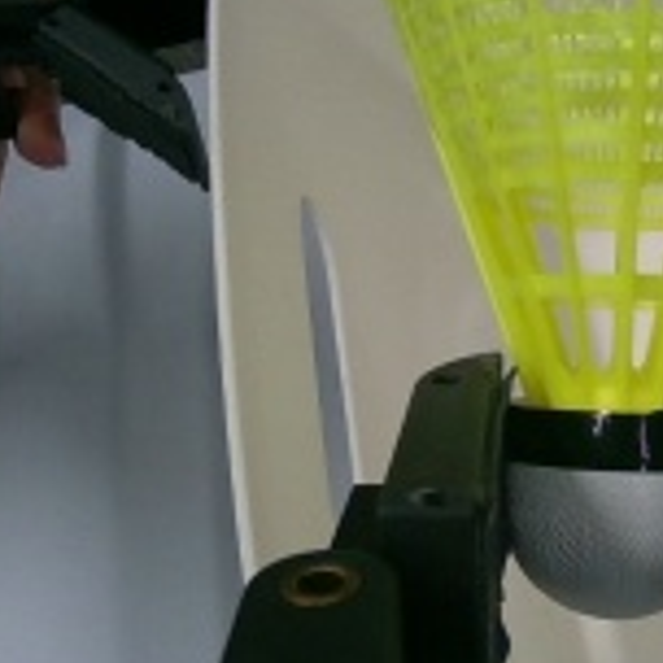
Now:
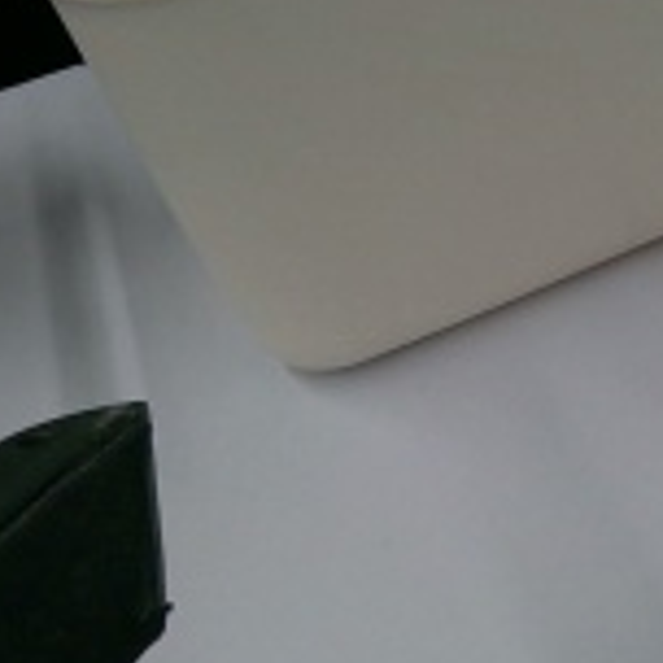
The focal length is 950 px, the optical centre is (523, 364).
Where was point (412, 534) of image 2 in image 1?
out of view
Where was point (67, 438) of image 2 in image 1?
on the gripper
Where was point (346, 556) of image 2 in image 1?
out of view
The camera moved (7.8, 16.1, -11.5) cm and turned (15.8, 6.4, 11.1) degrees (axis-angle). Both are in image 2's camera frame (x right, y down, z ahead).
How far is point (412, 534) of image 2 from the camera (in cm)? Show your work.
Same point in image 1: out of view, so can't triangulate
Depth by eye ≈ 27.8 cm
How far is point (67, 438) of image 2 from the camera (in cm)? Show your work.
Same point in image 1: it moves with the camera, so can't triangulate
Depth by eye ≈ 8.3 cm
